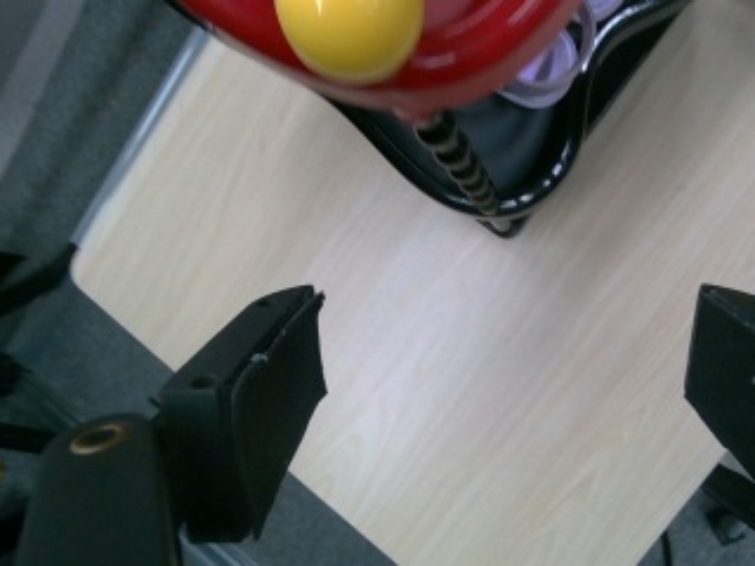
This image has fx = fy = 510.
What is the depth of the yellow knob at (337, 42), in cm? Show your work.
Real size ~ 2.6 cm
Edge pixels: (289, 42), (416, 42)
Apparent size = 416 - 289 = 127 px
Distance = focal length * real size / apparent size = 510 * 2.6 / 127 = 10.4 cm
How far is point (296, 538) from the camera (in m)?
1.121
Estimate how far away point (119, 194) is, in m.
0.513
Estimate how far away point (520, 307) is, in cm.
44.0
